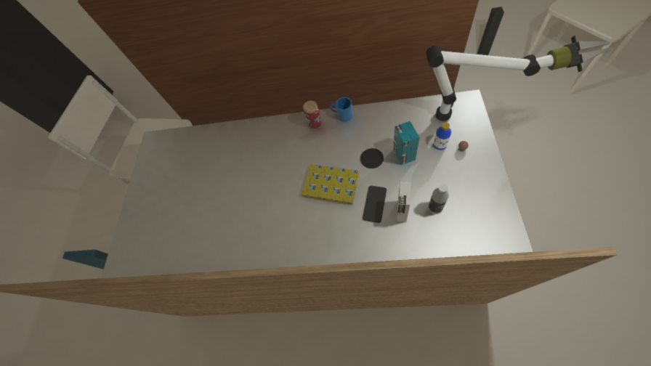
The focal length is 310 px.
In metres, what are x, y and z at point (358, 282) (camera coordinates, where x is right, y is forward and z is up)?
(0.105, 0.999, -0.316)

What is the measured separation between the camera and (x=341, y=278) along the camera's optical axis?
0.937 meters

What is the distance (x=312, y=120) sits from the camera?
4.835ft

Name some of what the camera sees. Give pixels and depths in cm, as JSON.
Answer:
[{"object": "box", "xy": [403, 201], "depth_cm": 110.5}, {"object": "phone", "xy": [374, 204], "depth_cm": 129.9}, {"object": "coaster", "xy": [371, 158], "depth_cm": 140.4}, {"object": "bottle", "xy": [438, 199], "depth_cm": 113.4}]

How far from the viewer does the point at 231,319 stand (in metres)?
1.857

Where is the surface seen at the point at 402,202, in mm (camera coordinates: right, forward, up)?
(270, 1103, -70)

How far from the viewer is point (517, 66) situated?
3.831ft

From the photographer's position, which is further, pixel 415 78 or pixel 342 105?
pixel 415 78

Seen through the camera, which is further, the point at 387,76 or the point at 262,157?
the point at 387,76

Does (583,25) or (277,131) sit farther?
(583,25)

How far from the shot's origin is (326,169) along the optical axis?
54.85 inches

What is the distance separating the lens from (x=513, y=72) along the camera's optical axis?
233.8cm

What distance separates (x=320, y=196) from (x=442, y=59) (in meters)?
0.701

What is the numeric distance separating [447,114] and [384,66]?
526 millimetres

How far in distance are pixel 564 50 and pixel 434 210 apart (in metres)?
0.741

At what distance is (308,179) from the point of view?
138.6cm

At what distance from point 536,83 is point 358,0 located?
5.333ft

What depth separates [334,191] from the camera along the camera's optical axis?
1.338 metres
